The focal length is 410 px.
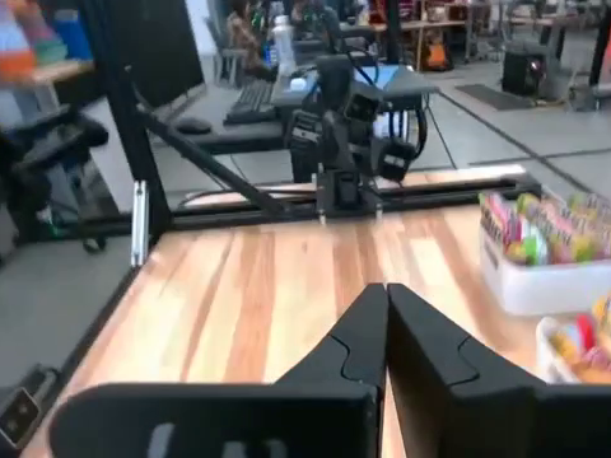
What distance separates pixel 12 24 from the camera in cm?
228.2

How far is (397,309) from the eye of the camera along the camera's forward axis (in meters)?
0.09

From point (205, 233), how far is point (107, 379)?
13.41 inches

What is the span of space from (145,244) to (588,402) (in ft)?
2.55

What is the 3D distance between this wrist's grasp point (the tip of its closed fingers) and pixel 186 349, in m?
0.48

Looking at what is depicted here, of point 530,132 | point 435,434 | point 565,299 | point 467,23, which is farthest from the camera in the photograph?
point 467,23

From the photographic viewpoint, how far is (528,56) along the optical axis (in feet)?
12.87

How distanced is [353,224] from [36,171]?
632 millimetres

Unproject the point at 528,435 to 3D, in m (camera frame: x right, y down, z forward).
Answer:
(0.021, 0.019, 0.036)

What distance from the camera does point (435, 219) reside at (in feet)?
2.53

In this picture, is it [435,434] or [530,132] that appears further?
[530,132]

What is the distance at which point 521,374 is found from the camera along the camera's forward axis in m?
0.06

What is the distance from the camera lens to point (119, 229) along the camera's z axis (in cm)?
83.5

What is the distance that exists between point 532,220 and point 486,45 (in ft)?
16.57

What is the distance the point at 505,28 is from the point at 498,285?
5.04 meters

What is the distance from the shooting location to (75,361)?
535mm

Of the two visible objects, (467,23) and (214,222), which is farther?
(467,23)

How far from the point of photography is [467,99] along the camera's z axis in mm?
4179

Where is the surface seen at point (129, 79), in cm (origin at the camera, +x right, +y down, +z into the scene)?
(-27.5, -23.5, 67.7)

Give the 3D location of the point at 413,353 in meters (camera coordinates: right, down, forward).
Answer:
(0.020, 0.023, 0.073)

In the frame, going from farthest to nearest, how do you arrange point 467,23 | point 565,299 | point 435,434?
point 467,23
point 565,299
point 435,434

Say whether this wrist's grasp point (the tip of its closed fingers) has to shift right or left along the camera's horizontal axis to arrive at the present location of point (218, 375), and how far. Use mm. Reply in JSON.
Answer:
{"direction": "left", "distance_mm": 122}

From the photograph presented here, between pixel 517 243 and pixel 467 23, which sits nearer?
pixel 517 243

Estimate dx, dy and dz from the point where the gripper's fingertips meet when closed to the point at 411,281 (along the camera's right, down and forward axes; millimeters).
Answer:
(141, 61, 507)

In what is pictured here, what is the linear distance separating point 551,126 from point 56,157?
11.706 feet

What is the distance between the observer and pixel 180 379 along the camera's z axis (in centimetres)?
49.2

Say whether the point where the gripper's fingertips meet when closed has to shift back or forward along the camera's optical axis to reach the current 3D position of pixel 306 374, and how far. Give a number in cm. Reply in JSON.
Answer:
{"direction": "back", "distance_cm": 4.5}
